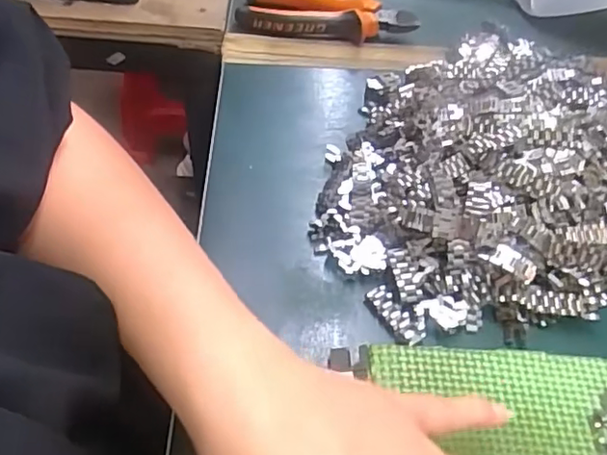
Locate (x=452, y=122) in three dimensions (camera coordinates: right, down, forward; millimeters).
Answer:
(102, -73, 402)

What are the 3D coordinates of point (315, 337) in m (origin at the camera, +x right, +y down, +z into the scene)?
(0.006, 0.059, 0.331)

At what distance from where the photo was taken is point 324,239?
364 mm

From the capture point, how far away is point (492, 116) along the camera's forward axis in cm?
39.1

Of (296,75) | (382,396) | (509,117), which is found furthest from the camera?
(296,75)

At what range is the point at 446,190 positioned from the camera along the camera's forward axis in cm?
34.1

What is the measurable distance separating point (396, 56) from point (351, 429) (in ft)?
1.09

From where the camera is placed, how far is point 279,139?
418 mm

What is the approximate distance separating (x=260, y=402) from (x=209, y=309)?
4.7 centimetres

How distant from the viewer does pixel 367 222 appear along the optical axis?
36.2cm

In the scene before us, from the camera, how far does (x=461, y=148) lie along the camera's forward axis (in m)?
0.37

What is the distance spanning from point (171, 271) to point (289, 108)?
0.697 feet

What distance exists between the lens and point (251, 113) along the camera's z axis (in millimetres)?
437

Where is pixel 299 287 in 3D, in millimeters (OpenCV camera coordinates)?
(-3, 34, 350)

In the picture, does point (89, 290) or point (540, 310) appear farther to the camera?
point (540, 310)

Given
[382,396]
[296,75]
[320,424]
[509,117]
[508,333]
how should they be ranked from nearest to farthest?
[320,424] → [382,396] → [508,333] → [509,117] → [296,75]

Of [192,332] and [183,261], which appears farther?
[183,261]

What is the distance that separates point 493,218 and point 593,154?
101mm

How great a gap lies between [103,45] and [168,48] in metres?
0.06

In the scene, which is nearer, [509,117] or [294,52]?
[509,117]

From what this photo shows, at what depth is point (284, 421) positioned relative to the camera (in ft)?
0.76

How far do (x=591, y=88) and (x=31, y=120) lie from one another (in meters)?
0.36

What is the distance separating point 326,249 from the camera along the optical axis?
363 mm
